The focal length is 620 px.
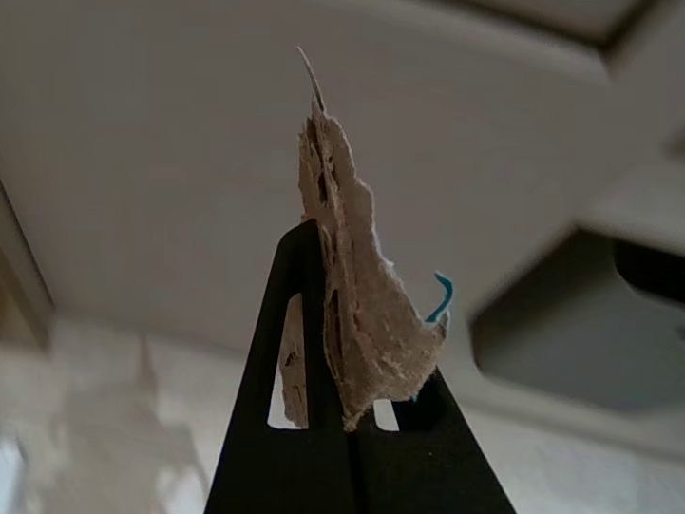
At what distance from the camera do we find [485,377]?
2.699ft

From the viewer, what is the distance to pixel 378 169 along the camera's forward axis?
0.411 meters

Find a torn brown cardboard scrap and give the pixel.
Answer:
(365, 330)

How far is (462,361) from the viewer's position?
0.813 m

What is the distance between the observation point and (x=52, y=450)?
0.691 m

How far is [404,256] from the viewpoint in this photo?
508 millimetres
